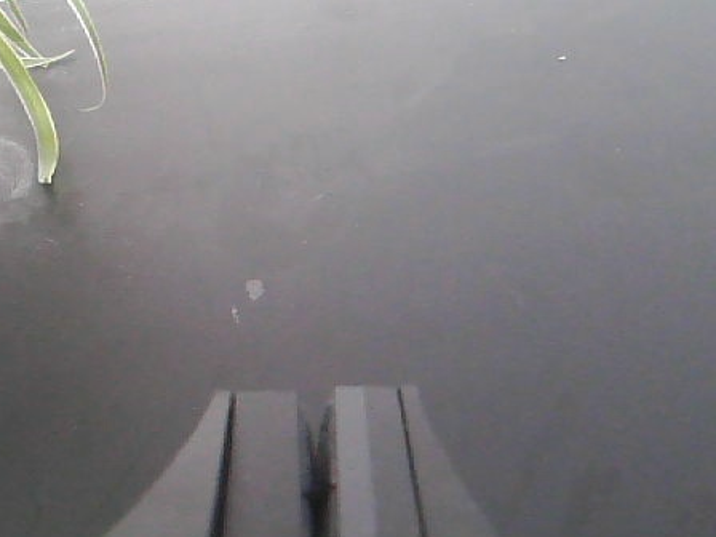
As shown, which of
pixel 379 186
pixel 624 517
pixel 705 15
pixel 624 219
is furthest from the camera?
pixel 705 15

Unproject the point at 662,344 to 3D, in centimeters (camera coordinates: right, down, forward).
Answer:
(11.3, 2.8, 30.3)

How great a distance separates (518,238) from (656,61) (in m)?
0.199

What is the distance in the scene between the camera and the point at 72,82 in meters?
0.568

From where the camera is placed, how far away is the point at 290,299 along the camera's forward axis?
346 mm

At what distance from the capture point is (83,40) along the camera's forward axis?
628 mm

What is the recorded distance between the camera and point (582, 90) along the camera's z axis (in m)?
0.469

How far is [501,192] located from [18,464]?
9.74 inches

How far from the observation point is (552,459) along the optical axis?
0.873 feet

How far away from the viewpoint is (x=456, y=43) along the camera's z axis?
0.545 metres

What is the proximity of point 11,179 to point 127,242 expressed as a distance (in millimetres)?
116

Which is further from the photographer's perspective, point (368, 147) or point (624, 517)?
point (368, 147)

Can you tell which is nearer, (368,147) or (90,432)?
(90,432)

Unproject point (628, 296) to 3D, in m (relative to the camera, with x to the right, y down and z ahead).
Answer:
(0.108, 0.011, 0.325)

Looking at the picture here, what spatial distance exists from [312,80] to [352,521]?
0.460 m

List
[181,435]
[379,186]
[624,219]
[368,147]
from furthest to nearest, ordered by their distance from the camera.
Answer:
[368,147] → [379,186] → [624,219] → [181,435]

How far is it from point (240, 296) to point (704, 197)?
0.711ft

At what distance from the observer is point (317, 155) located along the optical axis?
1.454ft

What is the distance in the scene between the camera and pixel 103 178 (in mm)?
451

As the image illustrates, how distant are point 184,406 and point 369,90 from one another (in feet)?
0.889

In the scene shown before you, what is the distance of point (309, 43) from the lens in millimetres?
576

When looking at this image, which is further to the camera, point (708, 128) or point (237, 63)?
point (237, 63)

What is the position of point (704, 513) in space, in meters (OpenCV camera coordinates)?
(0.103, 0.073, 0.246)
